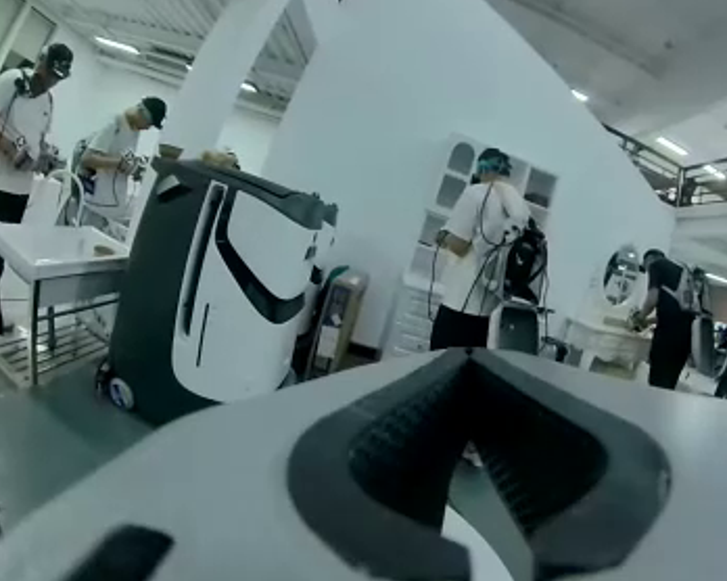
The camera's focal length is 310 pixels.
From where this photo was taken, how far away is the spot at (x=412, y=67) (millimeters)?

approx. 2098 millimeters

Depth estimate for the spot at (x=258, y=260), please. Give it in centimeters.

approx. 113.7 centimeters

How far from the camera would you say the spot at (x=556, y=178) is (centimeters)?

approx. 204.9 centimeters

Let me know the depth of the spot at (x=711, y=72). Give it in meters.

approx. 2.383 meters

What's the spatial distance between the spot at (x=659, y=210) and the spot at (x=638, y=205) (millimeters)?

approx. 332 millimeters

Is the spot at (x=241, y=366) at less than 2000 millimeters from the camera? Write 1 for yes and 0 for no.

1

